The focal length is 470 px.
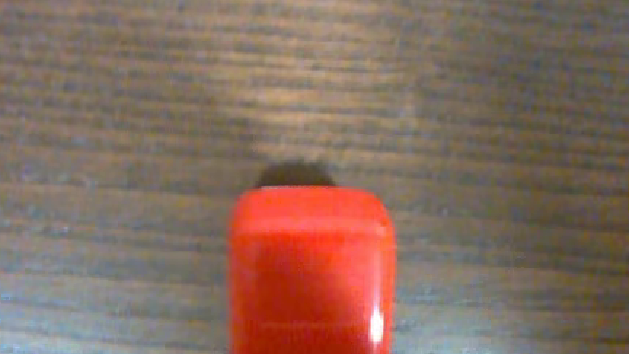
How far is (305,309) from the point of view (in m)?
0.060

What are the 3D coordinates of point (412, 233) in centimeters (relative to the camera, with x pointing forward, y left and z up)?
(9.9, -2.1, -1.2)

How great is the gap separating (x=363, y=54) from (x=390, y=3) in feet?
0.037

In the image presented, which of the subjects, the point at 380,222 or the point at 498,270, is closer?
the point at 380,222

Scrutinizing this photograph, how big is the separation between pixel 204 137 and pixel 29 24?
0.039 m

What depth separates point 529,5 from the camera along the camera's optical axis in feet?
0.323

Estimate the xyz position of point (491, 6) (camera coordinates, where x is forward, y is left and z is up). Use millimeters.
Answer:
(98, -35, 34)

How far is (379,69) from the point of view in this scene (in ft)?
0.317

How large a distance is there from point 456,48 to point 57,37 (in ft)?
0.255

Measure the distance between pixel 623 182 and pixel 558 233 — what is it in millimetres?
18

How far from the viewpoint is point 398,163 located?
0.098 meters

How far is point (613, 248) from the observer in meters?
0.104

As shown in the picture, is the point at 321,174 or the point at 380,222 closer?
the point at 380,222

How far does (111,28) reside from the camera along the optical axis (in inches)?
3.59

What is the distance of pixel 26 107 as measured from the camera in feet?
0.297

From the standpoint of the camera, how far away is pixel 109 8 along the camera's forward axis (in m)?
0.091

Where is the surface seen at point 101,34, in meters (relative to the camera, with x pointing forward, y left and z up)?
(0.091, 0.041, 0.027)

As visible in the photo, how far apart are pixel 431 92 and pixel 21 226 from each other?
8.7 cm

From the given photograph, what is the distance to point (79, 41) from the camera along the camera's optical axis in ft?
0.298

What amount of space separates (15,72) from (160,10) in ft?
0.099
